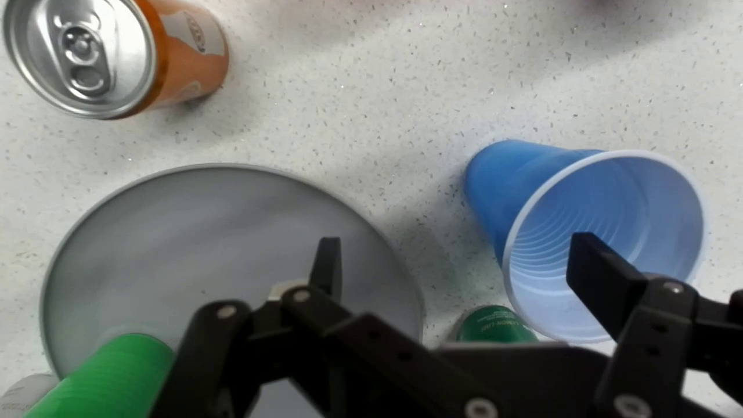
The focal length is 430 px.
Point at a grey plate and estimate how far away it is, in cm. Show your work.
Pixel: (205, 233)
Edges: (45, 280), (387, 243)
Size in the image = √((387 − 45)² + (280 − 243)²) = 344 px
True size ≈ 23.1 cm
Distance from the camera = focal length × true size ÷ size in the image = 430 × 23.1 ÷ 344 = 28.9 cm
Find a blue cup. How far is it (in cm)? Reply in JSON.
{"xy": [514, 190], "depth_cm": 19.6}
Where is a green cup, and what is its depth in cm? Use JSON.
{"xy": [109, 389], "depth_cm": 25.0}
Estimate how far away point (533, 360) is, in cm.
9.3
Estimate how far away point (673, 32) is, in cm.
27.1
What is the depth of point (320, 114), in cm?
27.1
